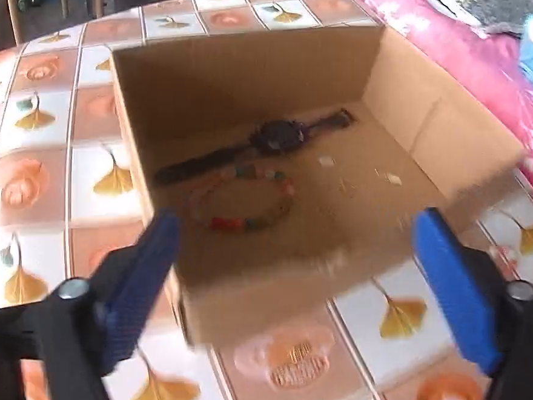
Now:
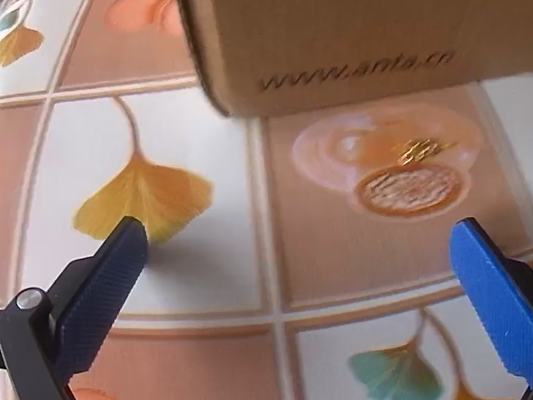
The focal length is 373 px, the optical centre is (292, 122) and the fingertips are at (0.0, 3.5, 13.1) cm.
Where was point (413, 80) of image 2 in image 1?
[292, 309]
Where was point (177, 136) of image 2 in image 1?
[172, 361]
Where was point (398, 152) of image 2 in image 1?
[288, 354]
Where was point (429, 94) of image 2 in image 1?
[302, 315]
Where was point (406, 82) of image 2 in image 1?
[288, 311]
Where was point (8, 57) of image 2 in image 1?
[24, 296]
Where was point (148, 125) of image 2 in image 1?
[154, 357]
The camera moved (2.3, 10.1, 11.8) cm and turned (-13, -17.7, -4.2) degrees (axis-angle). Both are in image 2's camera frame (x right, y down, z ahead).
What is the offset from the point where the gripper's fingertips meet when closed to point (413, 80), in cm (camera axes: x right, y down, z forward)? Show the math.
In image 1: (292, 309)
Lens distortion: too large to triangulate
Depth ≈ 14.1 cm
Right of the camera ≈ 4.8 cm
Down from the camera ≈ -1.6 cm
From the fingertips = (right, down, depth) - fingertips = (4.8, -1.6, 14.1) - (0.0, 3.5, 13.1) = (4.8, -5.1, 1.0) cm
Between the fingers? no
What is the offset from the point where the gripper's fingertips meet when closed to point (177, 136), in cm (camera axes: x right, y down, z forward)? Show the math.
In image 1: (172, 361)
Lens distortion: too large to triangulate
Depth ≈ 13.7 cm
Right of the camera ≈ -4.4 cm
Down from the camera ≈ 0.5 cm
From the fingertips = (right, down, depth) - fingertips = (-4.4, 0.5, 13.7) - (0.0, 3.5, 13.1) = (-4.4, -3.0, 0.6) cm
Between the fingers? no
